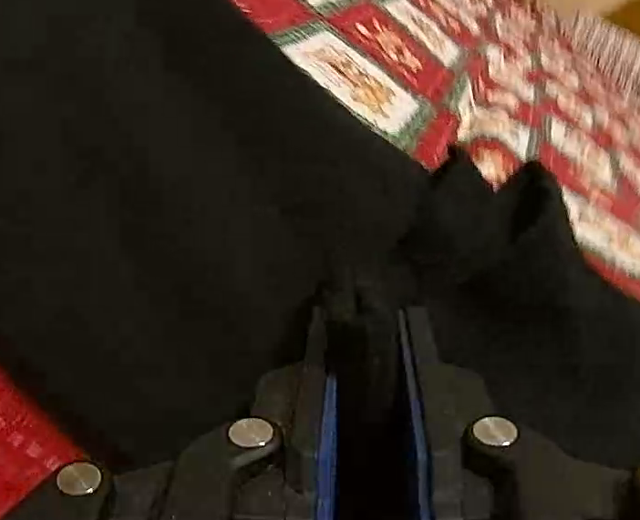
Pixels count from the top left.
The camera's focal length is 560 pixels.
### How far does the point at (486, 128) lie from the point of view of this shot?
Options: 0.346 m | 0.105 m | 0.190 m | 0.627 m
0.346 m

### Estimate how far from the lens the cloth near (80, 114) is.
Options: 1.152 m | 0.130 m | 0.556 m | 0.269 m
0.130 m

### Which of these is closer to the viewer: the point at (124, 134) or the point at (629, 62)?
Options: the point at (629, 62) | the point at (124, 134)
the point at (124, 134)

### what is distance of the point at (232, 279) to the camera
Options: 0.124 m | 0.235 m
0.124 m

### Estimate how far from the lens the point at (93, 158) is.
Options: 0.297 m | 0.125 m | 0.192 m
0.125 m

### depth from camera for the point at (598, 233)
Options: 0.279 m | 0.147 m
0.279 m

